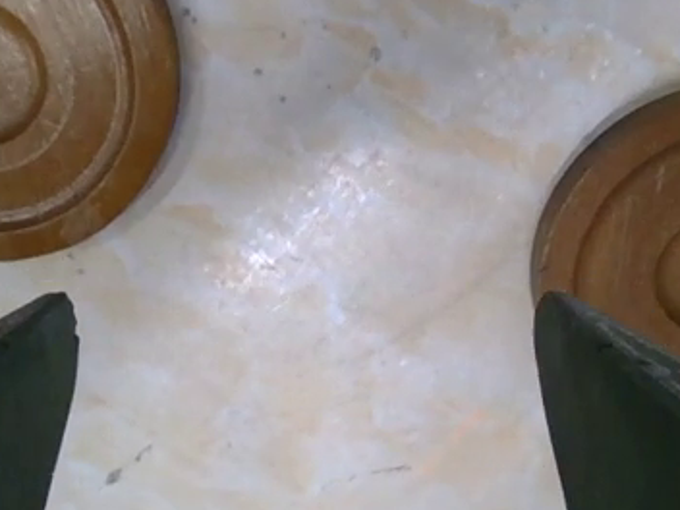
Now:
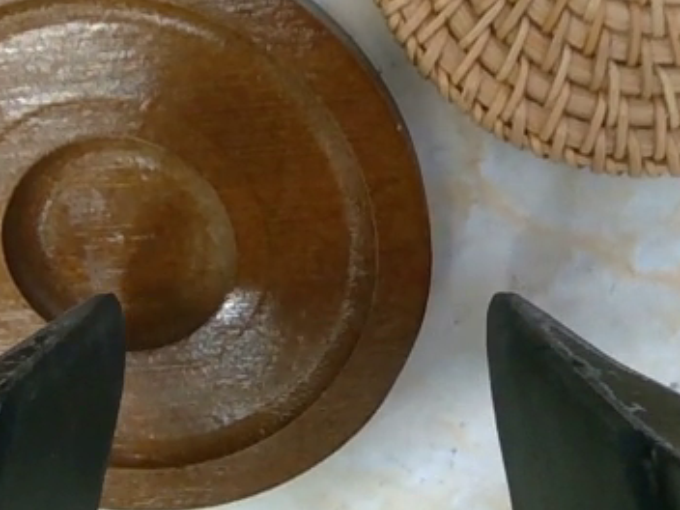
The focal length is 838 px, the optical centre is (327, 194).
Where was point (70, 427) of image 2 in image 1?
on the gripper
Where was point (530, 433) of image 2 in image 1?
on the gripper
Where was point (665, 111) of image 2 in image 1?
out of view
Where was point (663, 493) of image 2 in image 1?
on the gripper
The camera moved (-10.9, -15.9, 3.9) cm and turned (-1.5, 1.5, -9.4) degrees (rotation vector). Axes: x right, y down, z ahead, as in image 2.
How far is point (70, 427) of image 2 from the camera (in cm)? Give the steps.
Match in image 1: it moves with the camera, so can't triangulate
Depth ≈ 11.4 cm
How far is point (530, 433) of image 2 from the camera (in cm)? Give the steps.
Match in image 1: it moves with the camera, so can't triangulate
Depth ≈ 12.0 cm
